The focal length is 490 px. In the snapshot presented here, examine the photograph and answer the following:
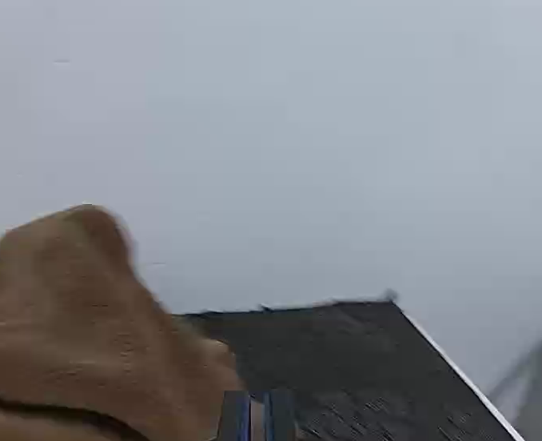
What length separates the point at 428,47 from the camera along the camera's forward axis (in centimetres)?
50.2

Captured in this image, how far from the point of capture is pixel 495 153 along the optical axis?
1.775 ft

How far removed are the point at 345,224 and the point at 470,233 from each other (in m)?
0.162

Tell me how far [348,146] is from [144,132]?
215 millimetres

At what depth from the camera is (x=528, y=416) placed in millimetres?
687

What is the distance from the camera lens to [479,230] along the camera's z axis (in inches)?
22.42

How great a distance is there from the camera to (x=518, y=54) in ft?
1.682

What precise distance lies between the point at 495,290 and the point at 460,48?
0.313m

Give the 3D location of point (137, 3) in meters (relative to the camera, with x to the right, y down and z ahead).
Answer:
(-0.129, -0.218, 0.443)

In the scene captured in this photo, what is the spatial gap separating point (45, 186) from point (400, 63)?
40.4 centimetres

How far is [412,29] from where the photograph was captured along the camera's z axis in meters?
0.495

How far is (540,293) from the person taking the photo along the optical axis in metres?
0.612

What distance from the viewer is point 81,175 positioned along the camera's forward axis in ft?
1.618

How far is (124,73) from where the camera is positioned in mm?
469

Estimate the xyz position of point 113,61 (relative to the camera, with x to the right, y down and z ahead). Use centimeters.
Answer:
(-15.7, -16.4, 46.3)

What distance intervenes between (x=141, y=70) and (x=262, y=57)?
12.3 cm

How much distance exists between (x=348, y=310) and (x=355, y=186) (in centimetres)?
13.7

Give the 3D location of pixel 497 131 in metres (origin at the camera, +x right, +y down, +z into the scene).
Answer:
(0.268, -0.110, 0.534)
